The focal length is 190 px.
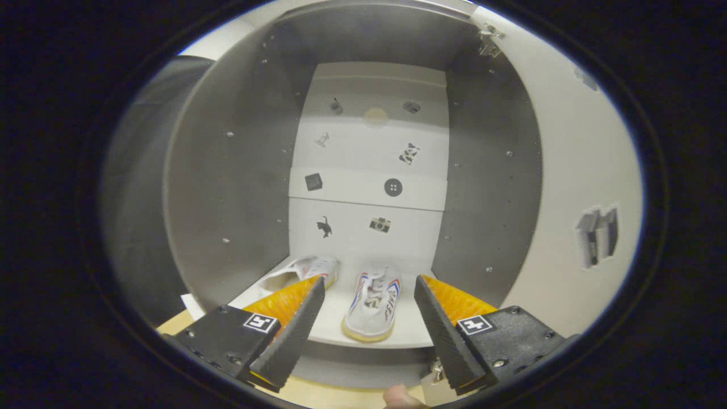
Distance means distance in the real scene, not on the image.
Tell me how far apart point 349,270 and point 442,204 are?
0.26 metres

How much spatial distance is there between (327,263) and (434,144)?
1.164 ft

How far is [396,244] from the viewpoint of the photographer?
0.39 meters

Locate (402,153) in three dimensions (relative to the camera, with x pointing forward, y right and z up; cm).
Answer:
(36.7, 6.9, 14.1)

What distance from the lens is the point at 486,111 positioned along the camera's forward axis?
0.637 feet

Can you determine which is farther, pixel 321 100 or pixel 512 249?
pixel 321 100

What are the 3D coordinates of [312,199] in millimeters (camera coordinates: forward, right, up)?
(388, -122, 30)

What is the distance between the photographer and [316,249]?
1.333 feet

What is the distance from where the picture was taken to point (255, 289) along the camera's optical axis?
0.25 metres

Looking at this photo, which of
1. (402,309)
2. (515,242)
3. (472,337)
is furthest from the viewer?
(402,309)

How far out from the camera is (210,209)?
169 mm

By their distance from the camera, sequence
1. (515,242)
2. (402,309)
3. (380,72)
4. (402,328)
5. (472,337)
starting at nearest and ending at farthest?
1. (472,337)
2. (515,242)
3. (402,328)
4. (402,309)
5. (380,72)

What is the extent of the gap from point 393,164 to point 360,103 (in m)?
0.19

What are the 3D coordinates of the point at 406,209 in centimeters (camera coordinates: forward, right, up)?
(38.2, 7.7, 0.5)

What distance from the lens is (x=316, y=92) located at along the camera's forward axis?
354 millimetres

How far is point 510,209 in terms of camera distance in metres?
0.16

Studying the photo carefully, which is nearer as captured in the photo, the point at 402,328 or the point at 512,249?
the point at 512,249

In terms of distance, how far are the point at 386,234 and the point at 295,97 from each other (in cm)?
40.3

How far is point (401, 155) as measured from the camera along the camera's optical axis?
0.37m

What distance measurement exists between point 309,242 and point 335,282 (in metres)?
0.13

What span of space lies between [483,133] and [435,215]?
0.719ft

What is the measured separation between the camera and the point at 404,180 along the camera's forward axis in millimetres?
374

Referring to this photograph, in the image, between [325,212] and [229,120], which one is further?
[325,212]
